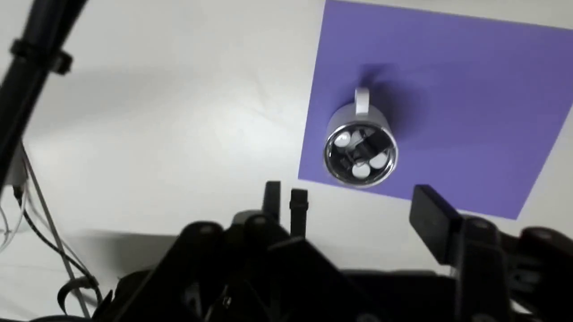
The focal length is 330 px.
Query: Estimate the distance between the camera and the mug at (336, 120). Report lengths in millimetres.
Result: 405 mm.
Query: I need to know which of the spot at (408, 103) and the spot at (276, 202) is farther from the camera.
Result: The spot at (408, 103).
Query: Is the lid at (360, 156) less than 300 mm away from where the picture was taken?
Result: No.
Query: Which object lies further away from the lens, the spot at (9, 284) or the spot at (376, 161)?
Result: The spot at (9, 284).
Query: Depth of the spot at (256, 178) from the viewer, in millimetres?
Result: 533 mm.
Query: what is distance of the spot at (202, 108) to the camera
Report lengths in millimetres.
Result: 501 mm.
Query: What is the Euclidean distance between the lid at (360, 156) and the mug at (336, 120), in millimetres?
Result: 53 mm.
